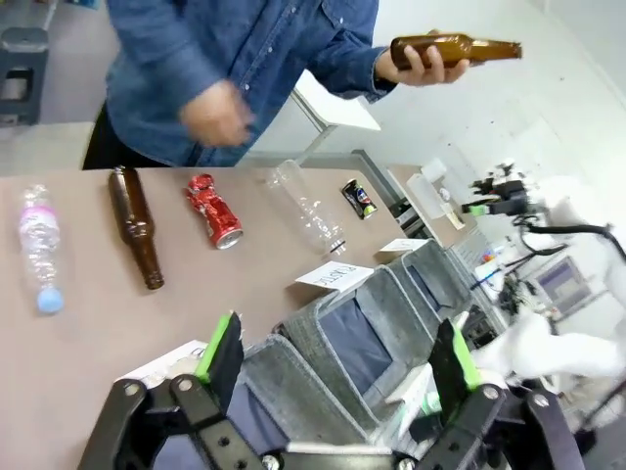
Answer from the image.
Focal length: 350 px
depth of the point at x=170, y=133 I'd say 25.5 inches.
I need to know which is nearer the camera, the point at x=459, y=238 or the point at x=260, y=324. The closer one is the point at x=260, y=324.
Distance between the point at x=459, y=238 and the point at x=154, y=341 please Around 81.9 inches, point to point.
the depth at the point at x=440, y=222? Depth: 82.0 inches.
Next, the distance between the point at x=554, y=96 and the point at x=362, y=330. roughly 129.3 inches
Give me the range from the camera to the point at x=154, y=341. That's 16.7 inches.
